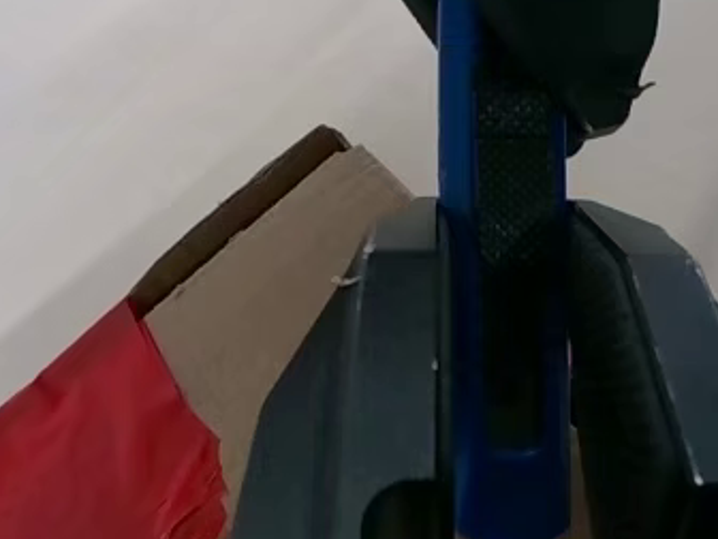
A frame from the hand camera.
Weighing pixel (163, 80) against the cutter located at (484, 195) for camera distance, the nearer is the cutter located at (484, 195).
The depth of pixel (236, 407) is 0.13 metres.
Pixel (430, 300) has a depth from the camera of 0.07 metres.
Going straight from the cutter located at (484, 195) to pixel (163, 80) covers 0.24 metres.
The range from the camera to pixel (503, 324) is 0.09 metres.
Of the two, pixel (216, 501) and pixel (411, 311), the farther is pixel (216, 501).
